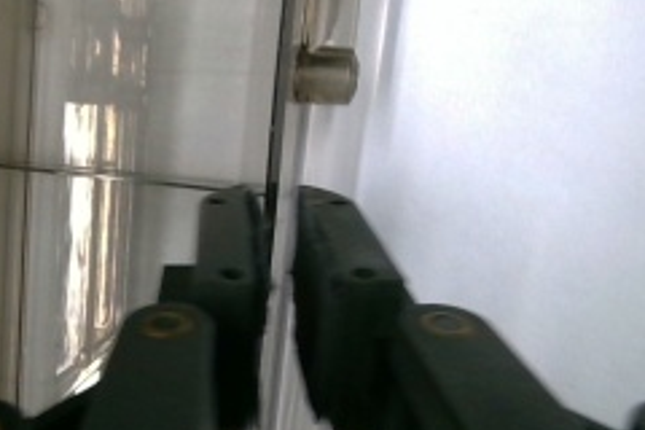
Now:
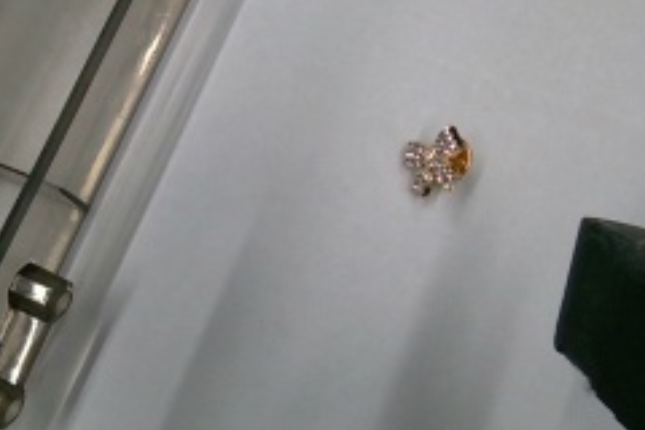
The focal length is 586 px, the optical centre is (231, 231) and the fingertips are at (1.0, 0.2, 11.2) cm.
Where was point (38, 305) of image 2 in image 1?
out of view
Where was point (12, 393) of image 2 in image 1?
[352, 59]
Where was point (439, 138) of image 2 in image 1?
out of view
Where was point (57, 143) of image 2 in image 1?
out of view
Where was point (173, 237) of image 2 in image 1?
out of view
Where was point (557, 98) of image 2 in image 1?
out of view
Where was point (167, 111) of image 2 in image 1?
out of view
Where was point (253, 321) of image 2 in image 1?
out of view
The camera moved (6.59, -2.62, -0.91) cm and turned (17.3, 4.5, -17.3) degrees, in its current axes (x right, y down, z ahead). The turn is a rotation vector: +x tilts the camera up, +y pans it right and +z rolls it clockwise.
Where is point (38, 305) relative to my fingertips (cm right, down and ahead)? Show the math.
In image 1: out of view, so can't triangulate
Estimated depth: about 12.8 cm
Right of the camera = (x - centre x) * depth / focal length = (38 - 231) * 12.8 / 586 = -4.2 cm
Down from the camera = (y - centre y) * depth / focal length = (305 - 231) * 12.8 / 586 = 1.6 cm
From the fingertips = (right, down, depth) - fingertips = (-4.2, 1.6, 12.8) - (1.0, 0.2, 11.2) = (-5.2, 1.4, 1.6) cm
Between the fingers? no
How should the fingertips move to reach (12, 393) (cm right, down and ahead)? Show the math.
In image 1: (352, 59)
Lens distortion: small
Without the rotation = (352, 59) rotated by (-17.3, -4.5, 17.3) degrees = (319, 274)
Parallax in x = 319 - 12 = 307 px
Pixels from centre = 319 - 231 = 88 px
Depth = (focal length * move right - pixels from centre * move ahead) / parallax = (586 * 6.59 - 88 * (-0.91)) / 307 = (3861.74 - (-80.08)) / 307 = 3941.82 / 307 = 12.8 cm
Right of the camera = (x - centre x) * depth / focal length = (12 - 231) * 12.8 / 586 = -4.8 cm
Down from the camera = (y - centre y) * depth / focal length = (393 - 231) * 12.8 / 586 = 3.5 cm
From the fingertips = (right, down, depth) - fingertips = (-4.8, 3.5, 12.8) - (1.0, 0.2, 11.2) = (-5.8, 3.3, 1.6) cm
Between the fingers? no
